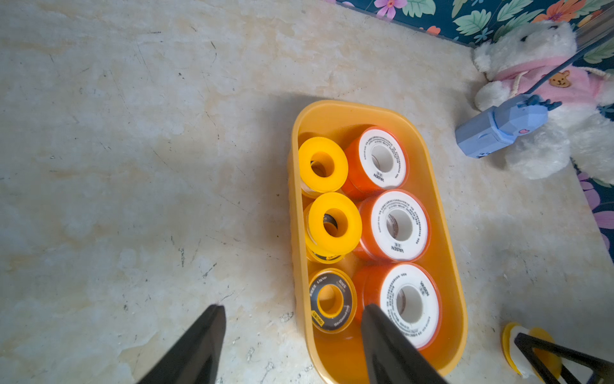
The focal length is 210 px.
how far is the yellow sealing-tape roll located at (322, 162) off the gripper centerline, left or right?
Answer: Right: 2.7 cm.
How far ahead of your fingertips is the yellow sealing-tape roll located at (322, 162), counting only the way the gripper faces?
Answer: Approximately 16.3 cm.
